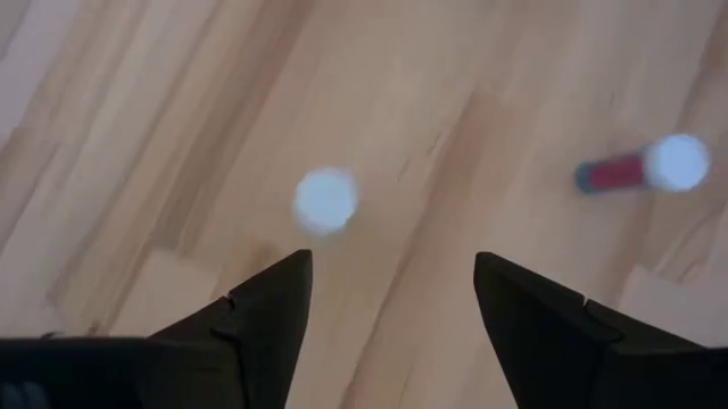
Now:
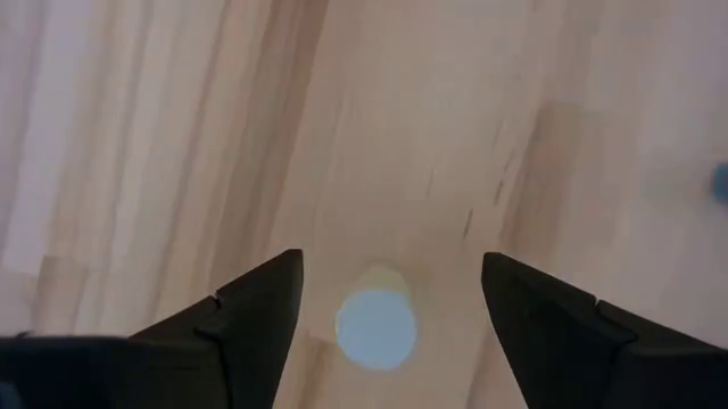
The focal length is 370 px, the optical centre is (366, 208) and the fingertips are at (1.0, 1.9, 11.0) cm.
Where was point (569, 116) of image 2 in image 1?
[490, 105]
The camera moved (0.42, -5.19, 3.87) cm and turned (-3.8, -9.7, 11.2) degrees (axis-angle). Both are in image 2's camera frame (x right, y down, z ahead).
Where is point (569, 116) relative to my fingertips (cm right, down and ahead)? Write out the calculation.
Match in image 1: (490, 105)
Lens distortion: small
Corrected for the turn = (490, 105) rotated by (3.8, 9.7, -11.2) degrees = (540, 39)
Shift in y = 39 - 116 = -77 px
Pixels from centre = 39 - 208 = -169 px
Depth = (focal length * move down - pixels from centre * move ahead) / shift = (370 * (-5.19) - (-169) * 3.87) / (-77) = (-1920.3 - (-654.03)) / (-77) = -1266.27 / (-77) = 16.4 cm
Right of the camera = (x - centre x) * depth / focal length = (569 - 366) * 16.4 / 370 = 9.0 cm
Down from the camera = (y - centre y) * depth / focal length = (116 - 208) * 16.4 / 370 = -4.1 cm
Offset = (right, down, depth) - fingertips = (9.0, -4.1, 16.4) - (1.0, 1.9, 11.0) = (8.0, -6.0, 5.4) cm
Between the fingers? no
